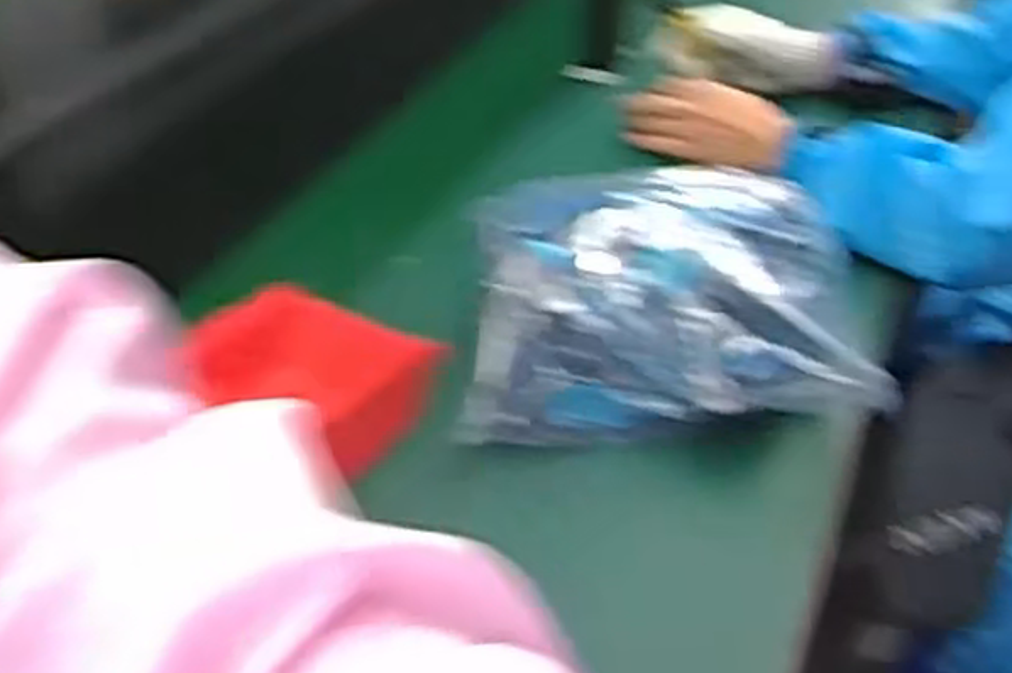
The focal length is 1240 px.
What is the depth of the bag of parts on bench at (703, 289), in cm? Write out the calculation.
Edges: (458, 433), (893, 381)
Actual size ≈ 31.3 cm
Size in the image = √((893 − 458)² + (433 − 381)²) = 438 px
Depth = focal length × actual size ÷ size in the image = 1240 × 31.3 ÷ 438 = 88.6 cm
